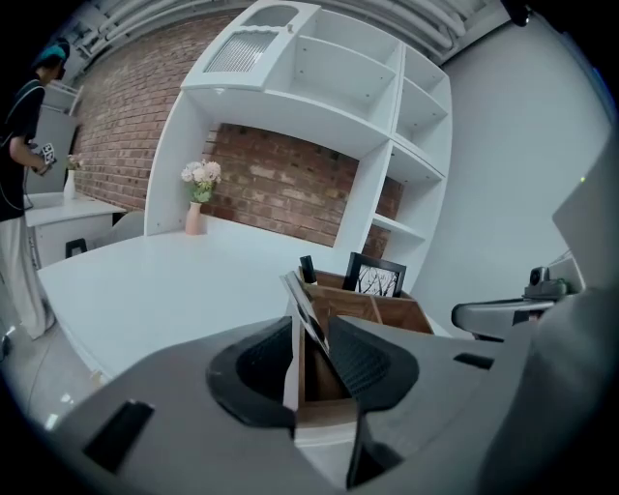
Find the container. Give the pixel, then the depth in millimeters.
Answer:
(372, 307), 168 millimeters

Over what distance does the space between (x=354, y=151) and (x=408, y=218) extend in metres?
0.373

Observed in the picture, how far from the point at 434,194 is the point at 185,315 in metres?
0.796

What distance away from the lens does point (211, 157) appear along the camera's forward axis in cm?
56.4

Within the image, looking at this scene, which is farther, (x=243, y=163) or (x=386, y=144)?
(x=243, y=163)

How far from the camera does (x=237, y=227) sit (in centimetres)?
59.0

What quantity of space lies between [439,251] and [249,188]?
1.078 metres

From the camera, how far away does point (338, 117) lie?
1.139ft

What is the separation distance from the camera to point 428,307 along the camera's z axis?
664 mm

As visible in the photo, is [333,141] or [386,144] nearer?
[386,144]

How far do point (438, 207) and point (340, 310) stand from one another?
0.565 metres

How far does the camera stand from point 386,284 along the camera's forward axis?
0.757 ft

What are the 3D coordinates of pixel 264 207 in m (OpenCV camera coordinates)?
(-0.217, -0.184, 0.658)

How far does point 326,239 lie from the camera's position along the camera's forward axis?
73.3 centimetres

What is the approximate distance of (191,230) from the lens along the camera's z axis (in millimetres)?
491

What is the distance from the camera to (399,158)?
1.382ft

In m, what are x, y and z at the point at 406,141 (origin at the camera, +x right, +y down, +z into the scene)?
(0.312, -0.342, 0.364)
